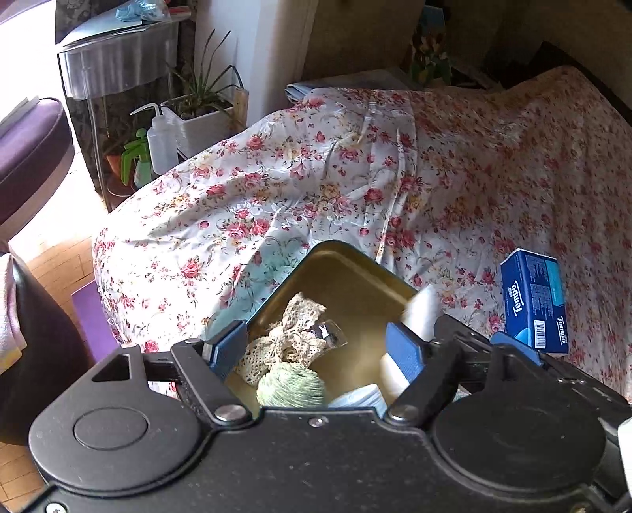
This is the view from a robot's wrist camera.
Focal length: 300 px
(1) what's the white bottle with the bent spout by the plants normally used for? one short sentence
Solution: It's normally used to squirt liquid, such as water for plants.
(2) Which is further into the scene, the rose-print bedspread located at (316, 205) or point (545, 214)?
Solution: Point (545, 214).
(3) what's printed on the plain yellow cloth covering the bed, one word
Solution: Flowers
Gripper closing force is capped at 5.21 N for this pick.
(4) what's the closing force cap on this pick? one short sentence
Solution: The closing force is capped at 5.21 N.
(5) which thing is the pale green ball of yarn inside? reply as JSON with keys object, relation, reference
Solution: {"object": "pale green ball of yarn", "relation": "in", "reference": "gold-coloured tray"}
